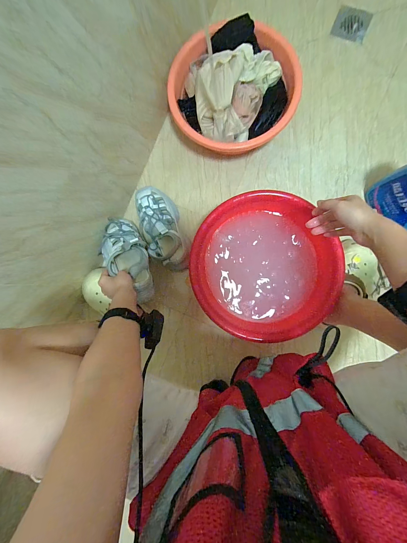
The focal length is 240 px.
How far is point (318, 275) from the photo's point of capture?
612 millimetres

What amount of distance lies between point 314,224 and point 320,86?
1.772 feet

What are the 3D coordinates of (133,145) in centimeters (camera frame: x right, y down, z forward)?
(-19.1, -34.2, 65.2)

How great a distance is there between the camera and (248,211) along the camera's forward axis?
24.62 inches

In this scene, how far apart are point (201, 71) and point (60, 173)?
1.302 ft

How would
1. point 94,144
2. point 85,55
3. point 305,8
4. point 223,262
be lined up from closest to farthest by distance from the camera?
1. point 85,55
2. point 94,144
3. point 223,262
4. point 305,8

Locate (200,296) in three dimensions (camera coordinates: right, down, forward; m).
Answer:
(-0.008, 0.063, 0.608)

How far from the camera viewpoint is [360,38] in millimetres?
706

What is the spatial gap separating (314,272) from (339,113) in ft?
1.622

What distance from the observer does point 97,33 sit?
0.418 meters

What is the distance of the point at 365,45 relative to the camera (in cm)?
70.6

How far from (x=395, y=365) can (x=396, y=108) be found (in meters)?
0.758

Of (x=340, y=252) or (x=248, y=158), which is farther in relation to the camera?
(x=248, y=158)

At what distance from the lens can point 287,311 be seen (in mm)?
652

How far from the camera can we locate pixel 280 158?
724 millimetres

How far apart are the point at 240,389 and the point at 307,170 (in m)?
0.643

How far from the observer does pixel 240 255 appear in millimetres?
655

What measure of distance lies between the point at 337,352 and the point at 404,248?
46.5cm

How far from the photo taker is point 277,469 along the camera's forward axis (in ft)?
0.792

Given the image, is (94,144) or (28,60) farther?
(94,144)

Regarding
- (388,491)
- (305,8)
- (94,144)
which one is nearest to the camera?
(388,491)

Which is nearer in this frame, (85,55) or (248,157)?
(85,55)

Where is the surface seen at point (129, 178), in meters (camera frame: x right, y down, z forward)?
(-0.215, -0.270, 0.699)
